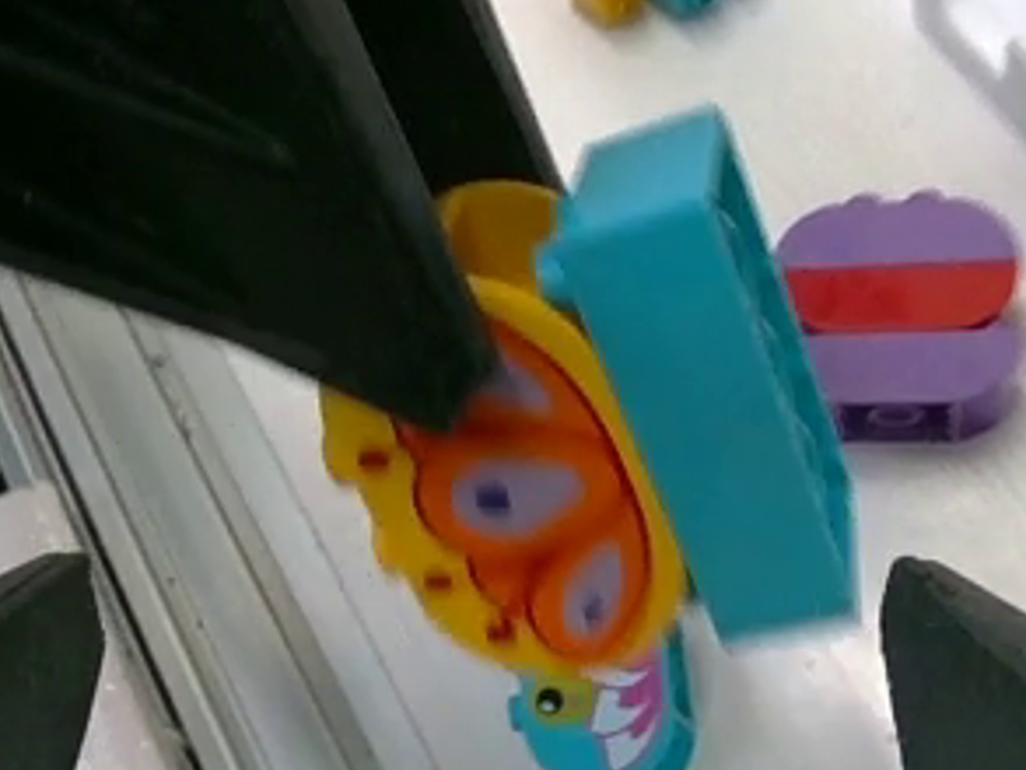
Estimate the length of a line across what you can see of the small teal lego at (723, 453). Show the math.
Real span ≈ 6.7 cm
Opposite edges: (611, 142), (787, 629)
Apparent span = sqrt((787 - 611)^2 + (629 - 142)^2) = 518 px
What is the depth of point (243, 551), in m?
0.43
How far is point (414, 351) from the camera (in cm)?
16.1
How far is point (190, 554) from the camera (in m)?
0.43
